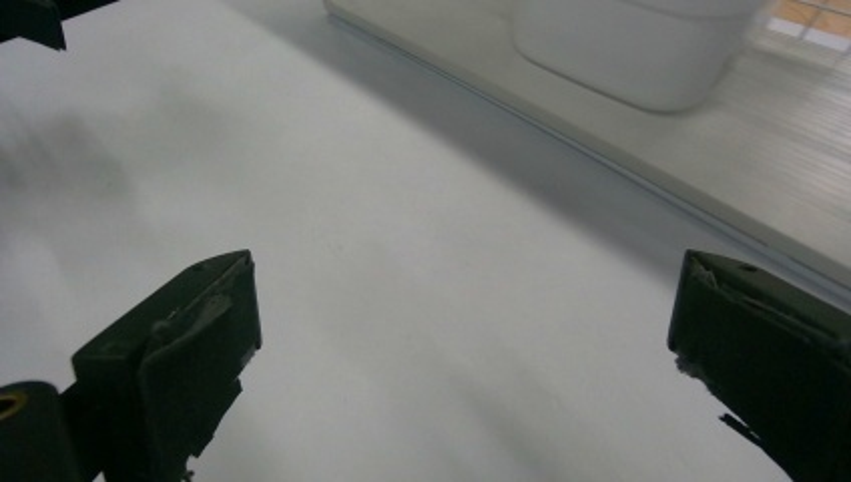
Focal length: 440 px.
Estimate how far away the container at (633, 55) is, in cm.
22.1
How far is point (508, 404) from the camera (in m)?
0.165
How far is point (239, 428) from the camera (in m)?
0.166
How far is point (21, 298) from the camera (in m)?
0.207
